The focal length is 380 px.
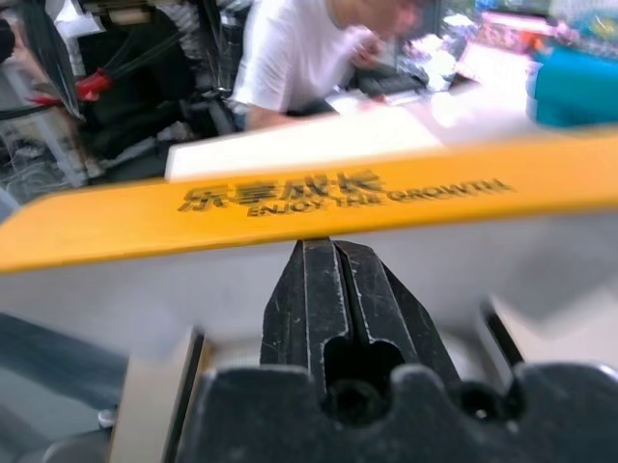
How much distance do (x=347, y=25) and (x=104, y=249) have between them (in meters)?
0.920

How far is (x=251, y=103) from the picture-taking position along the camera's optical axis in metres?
0.888

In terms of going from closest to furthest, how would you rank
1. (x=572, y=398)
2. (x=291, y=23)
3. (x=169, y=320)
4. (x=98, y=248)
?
1. (x=572, y=398)
2. (x=98, y=248)
3. (x=169, y=320)
4. (x=291, y=23)

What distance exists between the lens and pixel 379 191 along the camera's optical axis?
0.104m

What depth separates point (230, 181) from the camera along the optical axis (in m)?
0.119

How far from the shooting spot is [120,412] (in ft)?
0.760

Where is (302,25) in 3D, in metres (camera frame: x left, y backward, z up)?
(0.003, -0.863, 0.470)

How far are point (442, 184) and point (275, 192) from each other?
0.047 meters

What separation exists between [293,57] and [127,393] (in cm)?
81.9

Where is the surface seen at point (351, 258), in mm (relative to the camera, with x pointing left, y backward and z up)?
(-10, -78, -5)

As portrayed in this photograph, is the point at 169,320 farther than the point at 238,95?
No

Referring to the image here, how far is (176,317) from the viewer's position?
0.665 feet

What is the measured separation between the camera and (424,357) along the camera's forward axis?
61 mm

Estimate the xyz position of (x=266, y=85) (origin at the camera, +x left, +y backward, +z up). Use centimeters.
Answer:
(8.8, -87.8, 33.8)

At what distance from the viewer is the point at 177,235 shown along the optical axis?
9.7 centimetres

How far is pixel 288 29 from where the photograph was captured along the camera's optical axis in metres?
0.856

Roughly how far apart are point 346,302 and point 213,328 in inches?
6.51

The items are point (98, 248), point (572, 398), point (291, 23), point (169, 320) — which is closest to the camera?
point (572, 398)

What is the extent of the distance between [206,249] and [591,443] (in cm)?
7.8

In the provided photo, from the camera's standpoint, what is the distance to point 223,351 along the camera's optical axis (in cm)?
24.4

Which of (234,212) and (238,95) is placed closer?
(234,212)

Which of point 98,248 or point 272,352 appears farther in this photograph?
point 98,248
